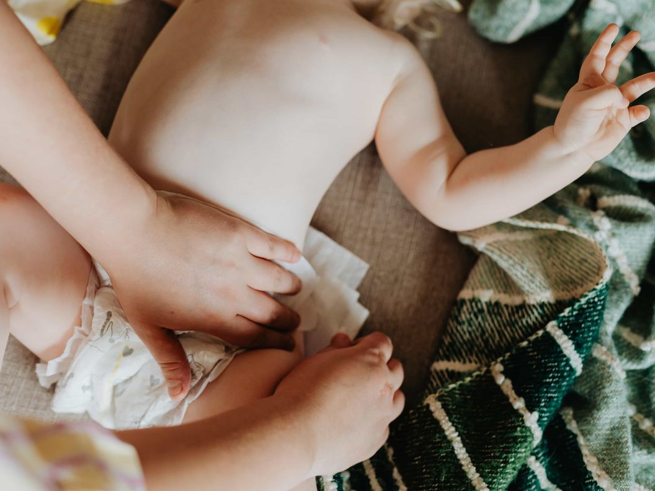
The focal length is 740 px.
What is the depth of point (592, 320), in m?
0.559
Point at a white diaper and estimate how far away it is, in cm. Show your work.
Location: (136, 375)
Edge pixels: (44, 386), (366, 270)
Apparent span = √((366 - 44)² + (386 - 270)²) = 342 px
True span ≈ 25.0 cm
Depth = focal length · true span / apparent span = 740 · 25.0 / 342 = 54.1 cm
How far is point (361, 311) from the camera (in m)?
0.608
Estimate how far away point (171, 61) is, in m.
0.570
